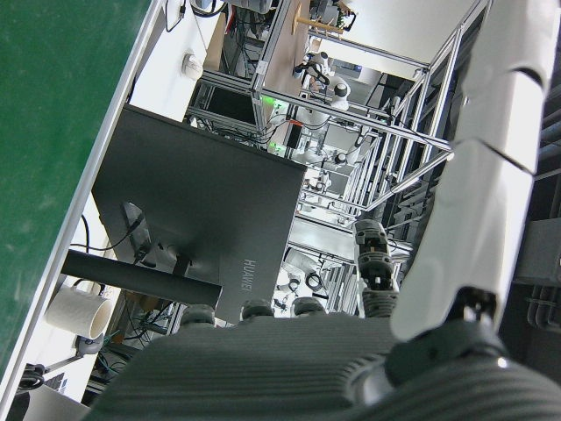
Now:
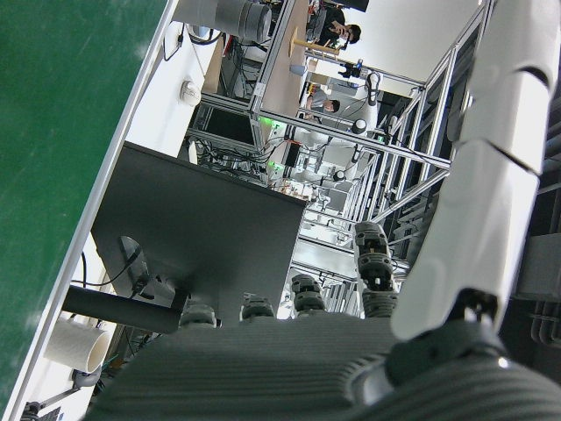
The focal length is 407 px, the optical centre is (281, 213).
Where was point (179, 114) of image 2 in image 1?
[180, 87]
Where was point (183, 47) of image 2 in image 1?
[185, 19]
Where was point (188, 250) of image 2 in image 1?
[190, 216]
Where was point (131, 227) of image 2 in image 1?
[132, 193]
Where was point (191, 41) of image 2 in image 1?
[193, 13]
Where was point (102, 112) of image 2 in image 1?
[108, 57]
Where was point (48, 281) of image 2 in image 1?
[56, 221]
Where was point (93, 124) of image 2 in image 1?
[99, 69]
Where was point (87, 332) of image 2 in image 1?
[90, 300]
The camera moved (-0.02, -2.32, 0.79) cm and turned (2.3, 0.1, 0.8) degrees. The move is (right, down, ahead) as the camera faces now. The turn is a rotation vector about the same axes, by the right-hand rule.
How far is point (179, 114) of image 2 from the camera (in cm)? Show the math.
In image 1: (180, 87)
Lens distortion: small
Corrected for the turn = (180, 87) rotated by (-2.3, -0.1, -0.8) degrees = (179, 106)
Disparity in y = 106 - 114 = -8 px, too small to triangulate
Depth ≈ 113.5 cm
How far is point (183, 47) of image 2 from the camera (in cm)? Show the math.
In image 1: (185, 19)
Lens distortion: small
Corrected for the turn = (185, 19) rotated by (-2.3, -0.1, -0.8) degrees = (183, 40)
Disparity in y = 40 - 47 = -7 px, too small to triangulate
Depth ≈ 104.0 cm
